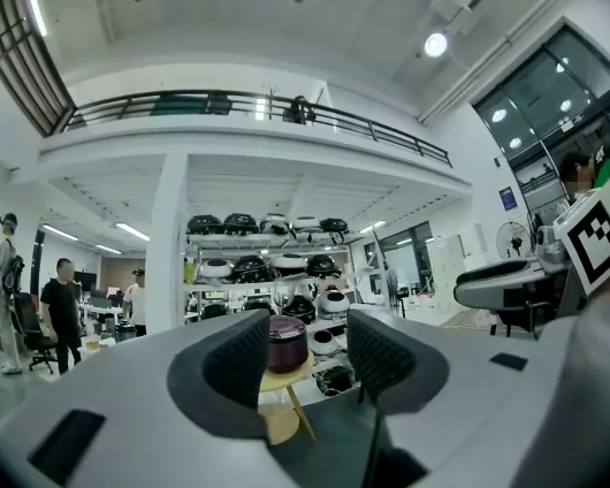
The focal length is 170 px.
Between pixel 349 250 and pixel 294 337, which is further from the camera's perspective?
pixel 349 250

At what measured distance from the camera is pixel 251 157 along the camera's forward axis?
1.543m

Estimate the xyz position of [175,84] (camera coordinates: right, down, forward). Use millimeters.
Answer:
(-2592, -3037, 2104)

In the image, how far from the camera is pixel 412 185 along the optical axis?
7.940ft

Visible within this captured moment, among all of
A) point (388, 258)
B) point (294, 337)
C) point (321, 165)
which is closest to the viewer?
point (294, 337)

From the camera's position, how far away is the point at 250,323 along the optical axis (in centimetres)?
10.5

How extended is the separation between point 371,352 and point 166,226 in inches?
62.68

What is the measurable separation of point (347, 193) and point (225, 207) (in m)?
2.319

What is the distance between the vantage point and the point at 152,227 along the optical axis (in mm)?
1138

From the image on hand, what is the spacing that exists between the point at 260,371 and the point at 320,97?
4.277 meters

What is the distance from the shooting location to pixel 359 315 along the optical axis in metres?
0.109

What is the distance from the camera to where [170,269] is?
114.1cm

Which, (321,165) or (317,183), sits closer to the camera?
(321,165)

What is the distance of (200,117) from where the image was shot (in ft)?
4.404

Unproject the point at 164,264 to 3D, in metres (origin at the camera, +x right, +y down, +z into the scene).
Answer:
(-1.070, 0.176, 1.126)

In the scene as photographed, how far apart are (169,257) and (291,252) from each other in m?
1.358

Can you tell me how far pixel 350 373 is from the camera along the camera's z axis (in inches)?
63.49

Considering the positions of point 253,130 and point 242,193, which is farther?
point 242,193

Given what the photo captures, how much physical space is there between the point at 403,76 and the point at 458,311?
20.283 feet

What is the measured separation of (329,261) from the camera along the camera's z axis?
170.0 centimetres

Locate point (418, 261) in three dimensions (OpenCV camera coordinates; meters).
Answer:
(3.408, 0.601, 4.714)

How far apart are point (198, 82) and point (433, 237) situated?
658.8cm

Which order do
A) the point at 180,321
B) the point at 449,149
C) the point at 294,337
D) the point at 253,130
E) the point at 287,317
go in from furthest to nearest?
the point at 449,149 → the point at 253,130 → the point at 180,321 → the point at 287,317 → the point at 294,337
